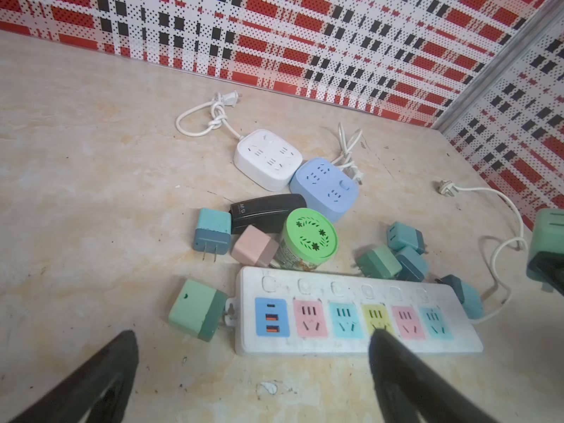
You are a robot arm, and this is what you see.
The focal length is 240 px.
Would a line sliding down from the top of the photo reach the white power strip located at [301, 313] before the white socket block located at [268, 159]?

No.

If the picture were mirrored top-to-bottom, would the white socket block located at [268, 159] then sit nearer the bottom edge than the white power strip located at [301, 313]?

Yes.

